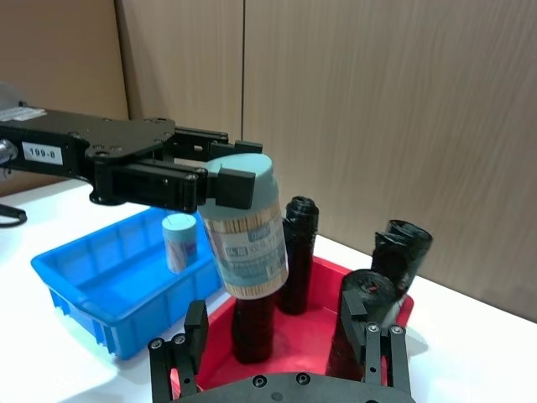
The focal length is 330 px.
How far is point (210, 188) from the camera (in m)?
0.163
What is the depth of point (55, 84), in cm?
74.0
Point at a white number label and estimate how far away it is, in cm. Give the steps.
Position in the image: (40, 153)
Edge pixels: (23, 150), (61, 156)
Size in the image = sqrt((61 - 23)**2 + (156 - 150)**2) = 38 px
Physical size ~ 2.0 cm
Depth = focal length * physical size / size in the image = 330 * 2.0 / 38 = 17.4 cm
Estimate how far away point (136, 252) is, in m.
0.540
